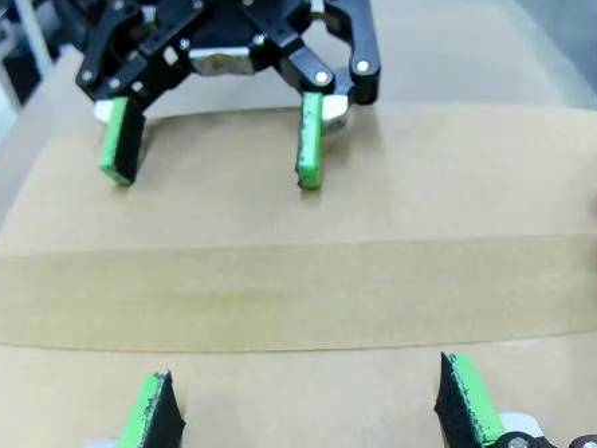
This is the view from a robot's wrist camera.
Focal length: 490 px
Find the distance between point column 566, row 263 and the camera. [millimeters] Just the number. 181
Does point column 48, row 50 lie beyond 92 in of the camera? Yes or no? No.
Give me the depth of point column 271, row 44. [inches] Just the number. 8.6
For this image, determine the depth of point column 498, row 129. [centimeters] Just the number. 24.3
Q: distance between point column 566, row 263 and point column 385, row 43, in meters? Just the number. 0.421
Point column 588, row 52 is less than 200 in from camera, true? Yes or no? Yes.
